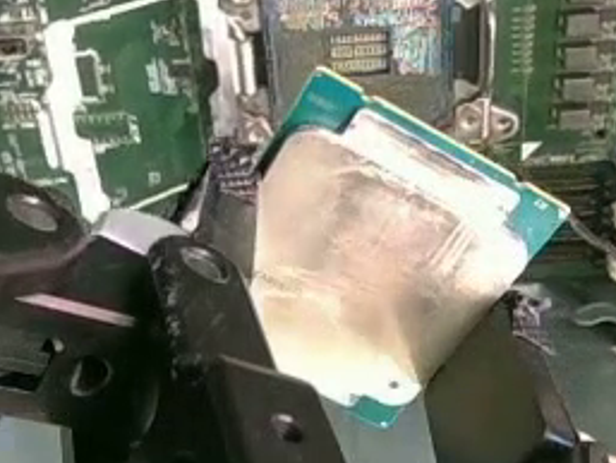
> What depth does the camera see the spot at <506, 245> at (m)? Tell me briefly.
Around 0.145 meters.
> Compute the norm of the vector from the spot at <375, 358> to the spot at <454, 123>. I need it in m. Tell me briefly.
Approximately 0.173 meters.
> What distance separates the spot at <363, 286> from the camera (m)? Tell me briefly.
About 0.148 meters.
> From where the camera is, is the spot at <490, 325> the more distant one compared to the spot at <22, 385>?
yep
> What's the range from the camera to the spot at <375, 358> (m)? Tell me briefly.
0.155 meters.
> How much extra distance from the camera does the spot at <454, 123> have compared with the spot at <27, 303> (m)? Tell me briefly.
The spot at <454, 123> is 0.216 meters farther back.
